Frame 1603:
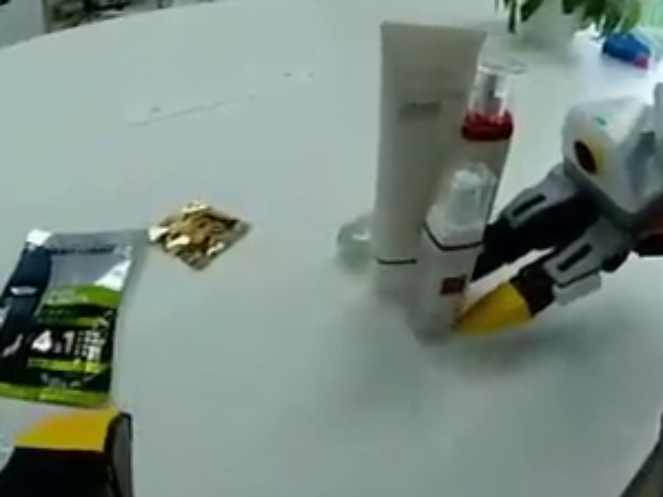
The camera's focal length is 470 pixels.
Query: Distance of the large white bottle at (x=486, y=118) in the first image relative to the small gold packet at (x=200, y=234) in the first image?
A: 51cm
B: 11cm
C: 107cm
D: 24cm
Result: D
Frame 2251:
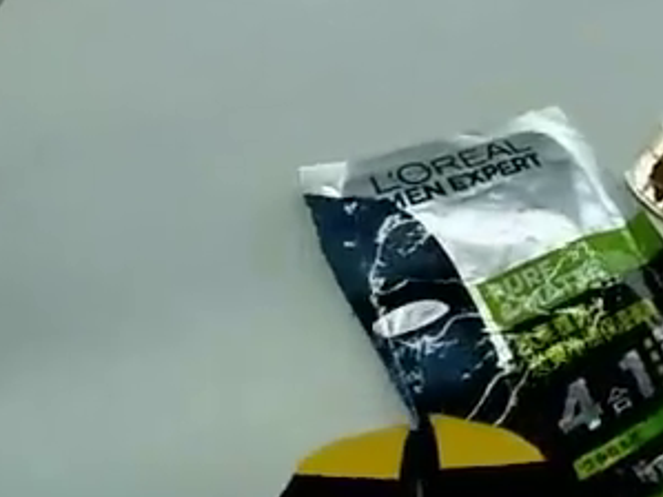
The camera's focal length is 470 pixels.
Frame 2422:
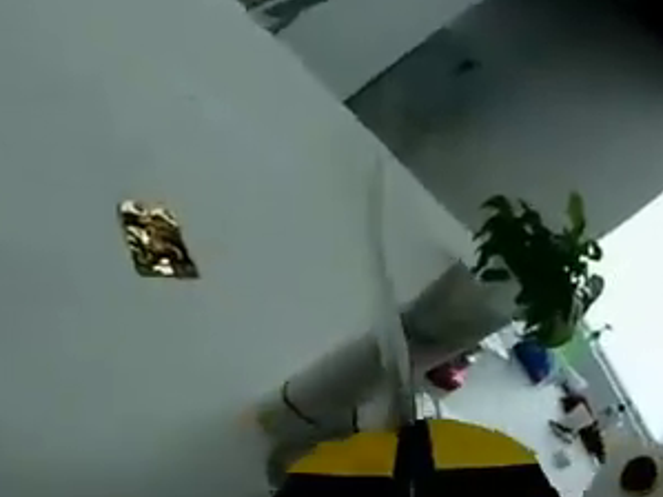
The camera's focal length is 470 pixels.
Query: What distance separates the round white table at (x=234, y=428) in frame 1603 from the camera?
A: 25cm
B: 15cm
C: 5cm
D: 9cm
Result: A
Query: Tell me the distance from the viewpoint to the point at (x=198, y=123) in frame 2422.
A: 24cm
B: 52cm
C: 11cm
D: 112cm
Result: B
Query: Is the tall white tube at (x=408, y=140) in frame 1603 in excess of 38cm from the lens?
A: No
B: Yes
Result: A
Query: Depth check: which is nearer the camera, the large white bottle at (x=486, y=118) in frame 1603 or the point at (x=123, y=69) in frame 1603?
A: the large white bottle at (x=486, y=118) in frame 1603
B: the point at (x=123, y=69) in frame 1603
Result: A
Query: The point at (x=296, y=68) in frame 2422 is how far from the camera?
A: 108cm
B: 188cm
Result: A
